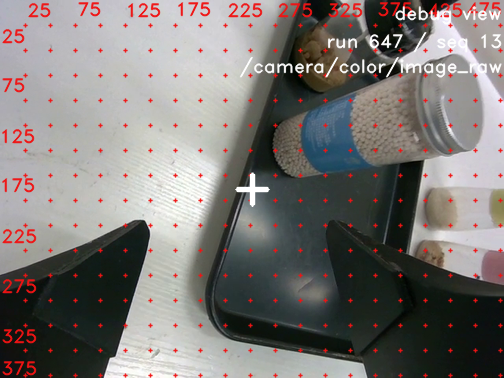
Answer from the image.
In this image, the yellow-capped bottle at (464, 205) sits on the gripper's right.
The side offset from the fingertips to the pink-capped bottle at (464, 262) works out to 269 millimeters to the right.
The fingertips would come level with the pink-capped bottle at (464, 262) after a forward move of 87 millimeters.
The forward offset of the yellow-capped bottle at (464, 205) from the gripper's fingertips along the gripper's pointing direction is 155 millimeters.
